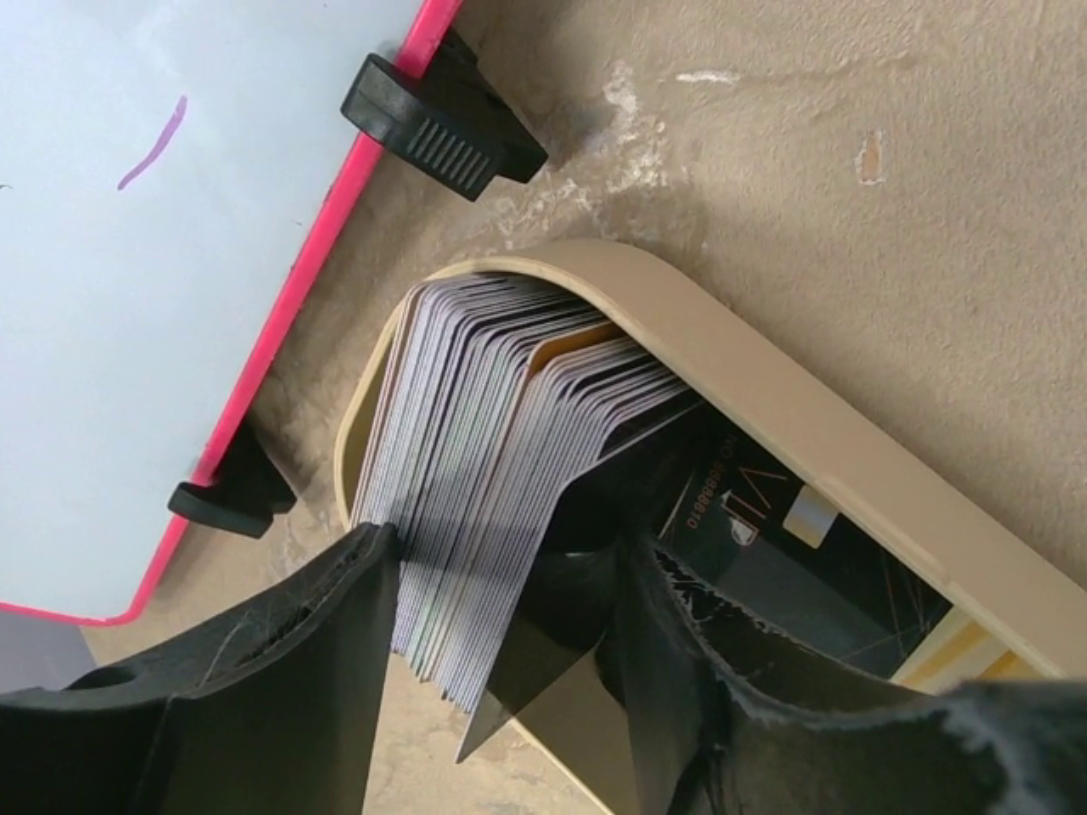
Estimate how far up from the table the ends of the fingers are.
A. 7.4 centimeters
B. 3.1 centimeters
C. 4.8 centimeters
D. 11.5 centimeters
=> C
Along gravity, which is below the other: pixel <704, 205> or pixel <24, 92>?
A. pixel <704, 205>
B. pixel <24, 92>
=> A
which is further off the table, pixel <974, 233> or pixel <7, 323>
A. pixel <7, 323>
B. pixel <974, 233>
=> A
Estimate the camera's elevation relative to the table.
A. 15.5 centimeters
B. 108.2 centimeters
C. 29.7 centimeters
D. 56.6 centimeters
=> A
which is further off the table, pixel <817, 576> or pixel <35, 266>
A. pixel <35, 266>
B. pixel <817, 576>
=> A
